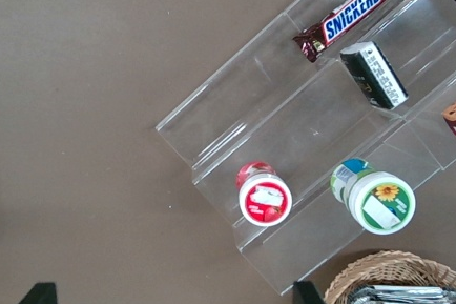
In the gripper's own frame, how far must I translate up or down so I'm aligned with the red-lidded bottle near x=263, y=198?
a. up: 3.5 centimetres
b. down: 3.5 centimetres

b. down: 3.5 centimetres

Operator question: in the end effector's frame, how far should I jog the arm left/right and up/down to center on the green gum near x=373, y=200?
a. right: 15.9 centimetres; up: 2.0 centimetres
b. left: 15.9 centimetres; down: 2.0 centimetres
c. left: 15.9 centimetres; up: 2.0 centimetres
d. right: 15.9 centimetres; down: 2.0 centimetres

d. right: 15.9 centimetres; down: 2.0 centimetres

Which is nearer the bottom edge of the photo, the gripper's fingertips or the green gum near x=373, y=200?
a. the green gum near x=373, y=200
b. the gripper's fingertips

b. the gripper's fingertips

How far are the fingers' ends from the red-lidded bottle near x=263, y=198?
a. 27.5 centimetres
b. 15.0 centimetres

a. 27.5 centimetres

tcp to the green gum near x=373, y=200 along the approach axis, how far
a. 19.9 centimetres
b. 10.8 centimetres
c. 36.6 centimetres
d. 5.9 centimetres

a. 19.9 centimetres

